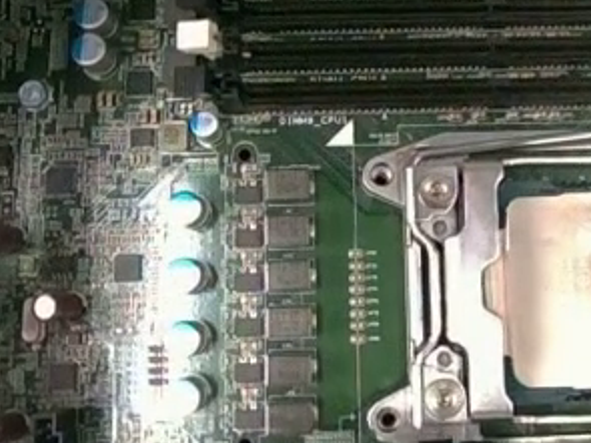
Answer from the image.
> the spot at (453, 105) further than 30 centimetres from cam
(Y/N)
N
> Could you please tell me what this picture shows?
It shows a close-up of a green computer motherboard with a metal-framed processor socket, memory slots and many small electronic components.
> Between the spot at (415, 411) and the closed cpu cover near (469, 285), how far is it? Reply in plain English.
The closed cpu cover near (469, 285) and the spot at (415, 411) are 3.0 centimetres apart.
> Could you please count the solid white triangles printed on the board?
Just one.
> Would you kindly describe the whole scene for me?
A green circuit board fills the view, with a silver metal processor socket frame on the right and long dark memory slots along the top. A column of grey square components runs down the middle, with shiny round capacitors to its left. Bright light reflects off the left part of the board, which is crowded with small chips and other parts.
